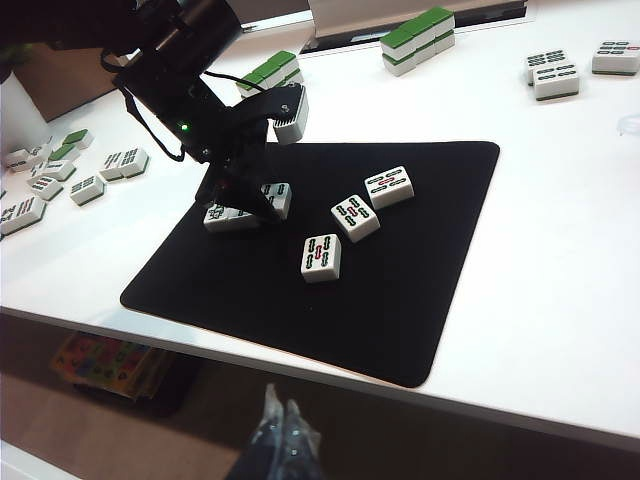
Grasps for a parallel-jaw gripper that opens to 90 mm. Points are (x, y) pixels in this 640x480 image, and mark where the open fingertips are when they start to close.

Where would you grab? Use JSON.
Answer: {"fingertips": [[521, 87], [580, 72]]}

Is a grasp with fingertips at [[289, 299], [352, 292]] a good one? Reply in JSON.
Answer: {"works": false, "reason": "misses"}

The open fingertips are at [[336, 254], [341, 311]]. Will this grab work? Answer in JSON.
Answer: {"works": false, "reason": "finger_hits_object"}

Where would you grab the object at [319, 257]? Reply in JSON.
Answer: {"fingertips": [[299, 267], [352, 259]]}

